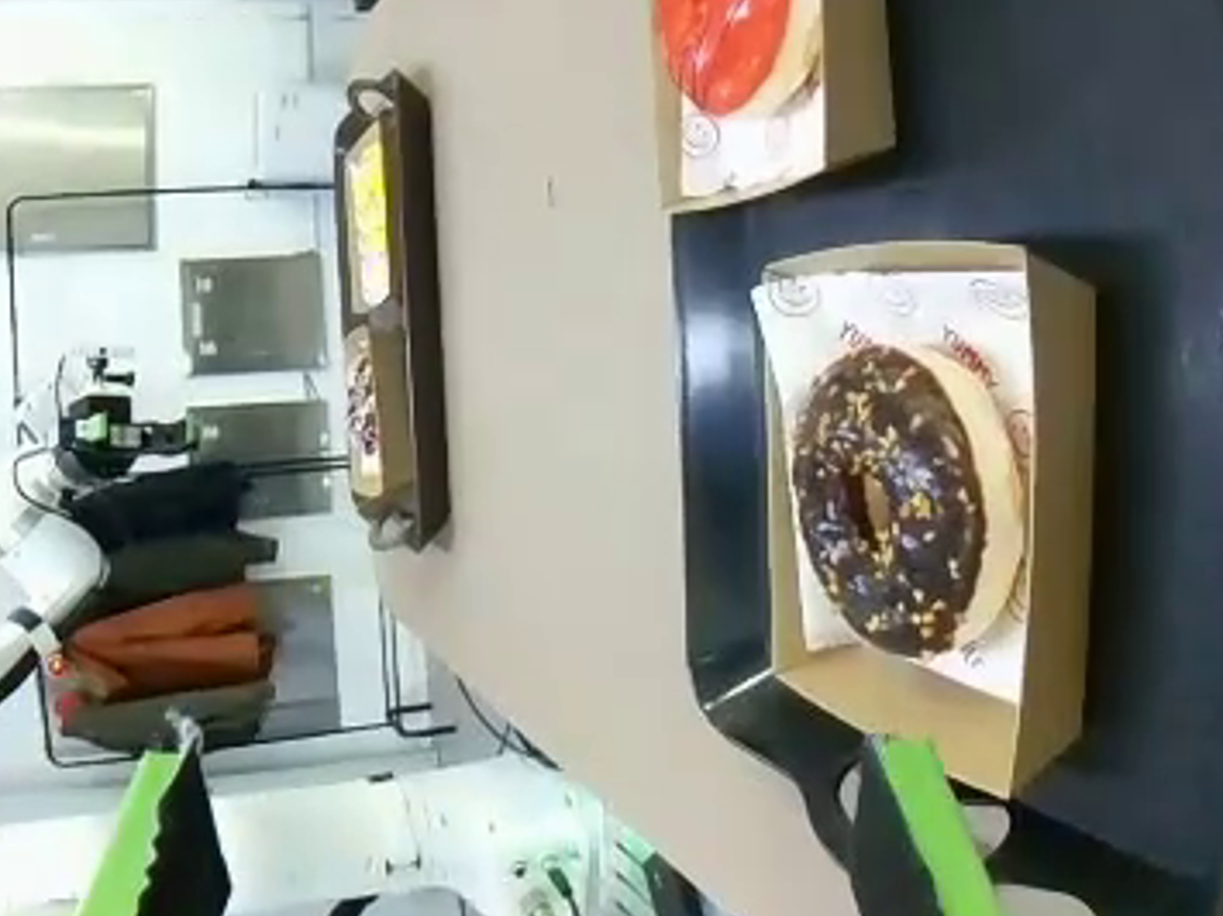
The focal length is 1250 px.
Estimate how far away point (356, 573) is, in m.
4.462
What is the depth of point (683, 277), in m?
0.501
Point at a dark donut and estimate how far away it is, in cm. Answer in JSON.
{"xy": [897, 566], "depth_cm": 35.8}
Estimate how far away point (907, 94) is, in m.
0.382
